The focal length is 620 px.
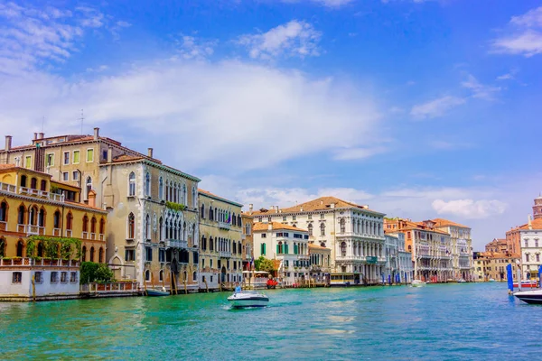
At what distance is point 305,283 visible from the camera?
76688mm

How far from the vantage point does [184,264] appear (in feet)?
172

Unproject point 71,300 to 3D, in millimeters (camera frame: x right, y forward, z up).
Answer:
(-11478, 35844, -6897)

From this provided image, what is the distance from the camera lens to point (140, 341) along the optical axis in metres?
18.9

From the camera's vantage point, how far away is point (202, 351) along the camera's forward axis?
1755 cm

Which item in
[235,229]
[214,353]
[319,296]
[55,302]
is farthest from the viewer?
[235,229]

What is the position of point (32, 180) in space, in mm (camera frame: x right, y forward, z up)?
(-14897, 38781, 28)

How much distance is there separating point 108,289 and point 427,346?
87.5 feet

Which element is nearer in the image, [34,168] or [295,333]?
[295,333]

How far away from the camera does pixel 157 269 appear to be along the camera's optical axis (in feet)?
157

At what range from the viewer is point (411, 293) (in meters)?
55.7

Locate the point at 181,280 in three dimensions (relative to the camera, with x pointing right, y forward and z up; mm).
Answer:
(-7469, 51688, -8295)

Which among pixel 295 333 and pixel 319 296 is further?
pixel 319 296

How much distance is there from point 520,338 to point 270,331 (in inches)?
331

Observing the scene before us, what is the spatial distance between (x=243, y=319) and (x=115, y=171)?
24.3m

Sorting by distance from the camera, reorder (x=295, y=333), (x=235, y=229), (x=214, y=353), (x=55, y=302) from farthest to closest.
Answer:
1. (x=235, y=229)
2. (x=55, y=302)
3. (x=295, y=333)
4. (x=214, y=353)

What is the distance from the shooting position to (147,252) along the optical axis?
4681 centimetres

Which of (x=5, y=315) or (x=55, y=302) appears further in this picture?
(x=55, y=302)

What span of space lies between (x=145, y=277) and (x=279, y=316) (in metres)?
20.2

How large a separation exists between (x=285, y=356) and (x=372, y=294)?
37.2m

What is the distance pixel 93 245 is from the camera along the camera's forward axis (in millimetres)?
43219

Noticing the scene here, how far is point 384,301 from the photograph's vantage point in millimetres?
40531

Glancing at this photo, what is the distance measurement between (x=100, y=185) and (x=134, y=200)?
3.32m
